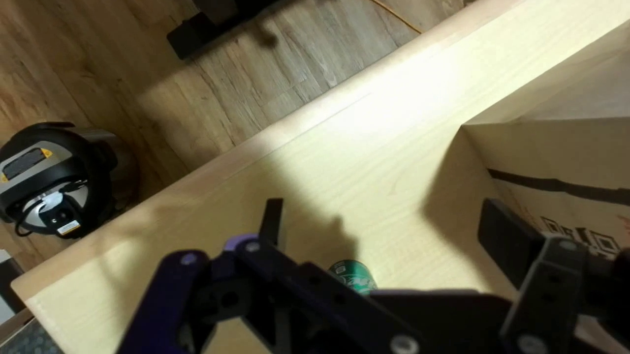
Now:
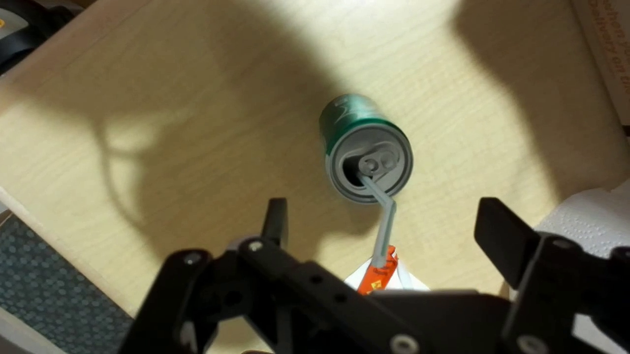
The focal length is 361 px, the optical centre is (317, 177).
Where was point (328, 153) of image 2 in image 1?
hidden
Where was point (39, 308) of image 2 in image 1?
out of view
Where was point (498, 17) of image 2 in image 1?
[454, 207]
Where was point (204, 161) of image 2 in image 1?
hidden
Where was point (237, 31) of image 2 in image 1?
hidden
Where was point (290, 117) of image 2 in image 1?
hidden
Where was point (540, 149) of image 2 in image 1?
hidden
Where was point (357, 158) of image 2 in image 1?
hidden
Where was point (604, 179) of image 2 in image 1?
hidden
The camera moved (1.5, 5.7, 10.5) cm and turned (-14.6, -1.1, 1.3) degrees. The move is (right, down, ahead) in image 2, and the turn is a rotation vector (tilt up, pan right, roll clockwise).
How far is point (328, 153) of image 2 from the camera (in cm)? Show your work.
Same point in image 1: hidden, so can't triangulate
Depth by eye ≈ 22.7 cm
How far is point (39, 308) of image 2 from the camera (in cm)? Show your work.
Same point in image 1: out of view, so can't triangulate
Depth by eye ≈ 74.2 cm
